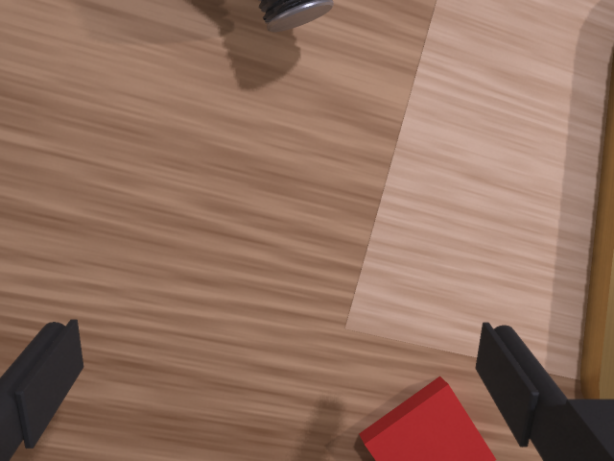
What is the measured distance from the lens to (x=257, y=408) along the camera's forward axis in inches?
9.07

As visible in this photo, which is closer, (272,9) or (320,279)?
(272,9)

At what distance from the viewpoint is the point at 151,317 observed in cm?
21.8

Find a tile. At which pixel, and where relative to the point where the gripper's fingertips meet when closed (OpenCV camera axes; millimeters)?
(427,429), offset (60, 57, 91)

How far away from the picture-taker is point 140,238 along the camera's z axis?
213mm

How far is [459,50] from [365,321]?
12.3 cm

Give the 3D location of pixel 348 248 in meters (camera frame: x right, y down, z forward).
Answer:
(0.018, 0.008, 0.228)

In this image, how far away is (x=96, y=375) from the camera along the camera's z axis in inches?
8.55

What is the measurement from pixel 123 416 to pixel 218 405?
0.039 m

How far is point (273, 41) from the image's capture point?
0.212 metres

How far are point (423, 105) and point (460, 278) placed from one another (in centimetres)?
7.8

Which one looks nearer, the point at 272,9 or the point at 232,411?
the point at 272,9

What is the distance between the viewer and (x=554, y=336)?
0.250 metres

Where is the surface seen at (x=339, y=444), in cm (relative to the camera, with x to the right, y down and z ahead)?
(1.5, 9.7, 23.9)

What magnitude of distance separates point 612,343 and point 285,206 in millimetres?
170

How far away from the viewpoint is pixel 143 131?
0.682 ft

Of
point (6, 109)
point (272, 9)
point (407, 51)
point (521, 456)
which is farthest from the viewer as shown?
point (521, 456)

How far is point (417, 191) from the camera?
9.04 inches
